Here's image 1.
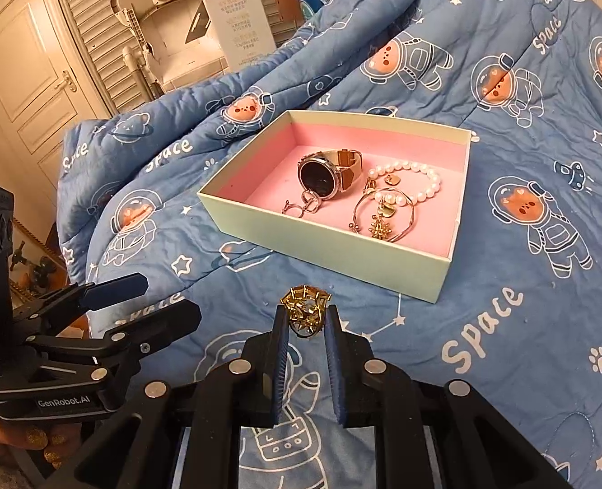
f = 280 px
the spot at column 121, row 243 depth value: 26.2 centimetres
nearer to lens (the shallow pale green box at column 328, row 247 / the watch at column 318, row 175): The shallow pale green box
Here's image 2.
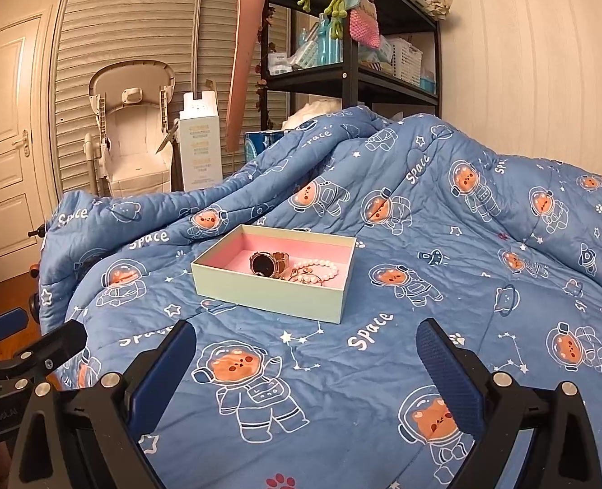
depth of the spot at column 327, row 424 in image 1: 13.3 centimetres
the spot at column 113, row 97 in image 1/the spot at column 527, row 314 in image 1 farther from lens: The spot at column 113, row 97 in image 1
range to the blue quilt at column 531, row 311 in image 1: 13.5 centimetres
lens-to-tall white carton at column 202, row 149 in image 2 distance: 70.5 centimetres
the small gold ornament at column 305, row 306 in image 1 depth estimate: 12.3 centimetres
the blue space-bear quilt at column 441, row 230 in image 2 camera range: 49.6 centimetres
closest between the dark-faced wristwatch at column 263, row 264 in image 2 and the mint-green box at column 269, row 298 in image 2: The mint-green box
